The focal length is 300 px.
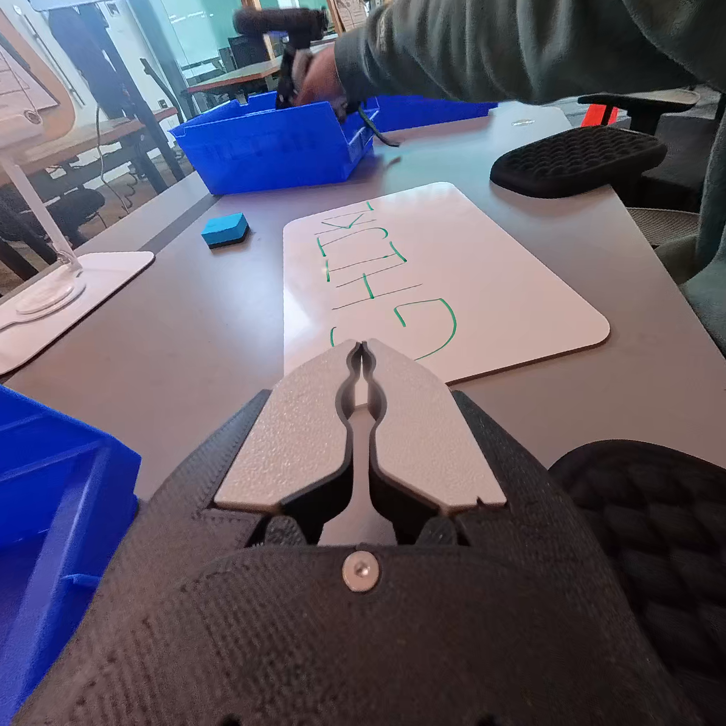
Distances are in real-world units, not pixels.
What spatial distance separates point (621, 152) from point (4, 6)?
602.0cm

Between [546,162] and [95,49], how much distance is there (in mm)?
5335

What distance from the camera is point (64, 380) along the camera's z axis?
27.7 cm

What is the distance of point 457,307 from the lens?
0.809 ft

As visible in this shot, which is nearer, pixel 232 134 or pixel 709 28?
pixel 709 28

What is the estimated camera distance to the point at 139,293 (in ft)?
1.188

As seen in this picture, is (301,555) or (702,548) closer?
(301,555)

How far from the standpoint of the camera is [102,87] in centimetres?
323.4

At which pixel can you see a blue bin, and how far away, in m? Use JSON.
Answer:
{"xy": [271, 151], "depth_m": 0.470}

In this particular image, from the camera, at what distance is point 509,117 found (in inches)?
21.94

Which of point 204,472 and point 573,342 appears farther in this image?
point 573,342

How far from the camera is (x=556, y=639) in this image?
4.3cm

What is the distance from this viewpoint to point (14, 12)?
324.9 centimetres

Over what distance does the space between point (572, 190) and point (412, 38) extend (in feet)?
0.828

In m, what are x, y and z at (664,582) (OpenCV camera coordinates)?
(0.108, 0.078, 0.109)

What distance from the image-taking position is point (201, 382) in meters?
0.245

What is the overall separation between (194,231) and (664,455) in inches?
22.22

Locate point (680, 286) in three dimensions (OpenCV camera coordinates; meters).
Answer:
(0.250, -0.061, 0.240)
